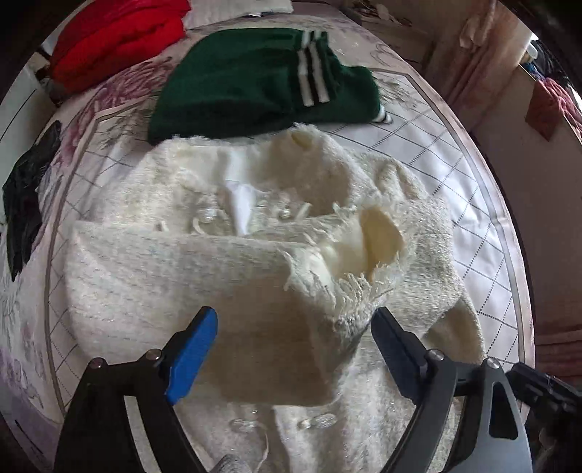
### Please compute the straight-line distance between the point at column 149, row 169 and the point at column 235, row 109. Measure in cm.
approx. 13.3 centimeters

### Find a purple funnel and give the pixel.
I don't see a purple funnel.

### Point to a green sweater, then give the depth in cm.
column 255, row 80, 24.1 centimeters

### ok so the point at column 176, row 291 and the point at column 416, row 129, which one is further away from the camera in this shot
the point at column 416, row 129

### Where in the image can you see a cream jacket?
column 204, row 277

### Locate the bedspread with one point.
column 455, row 175

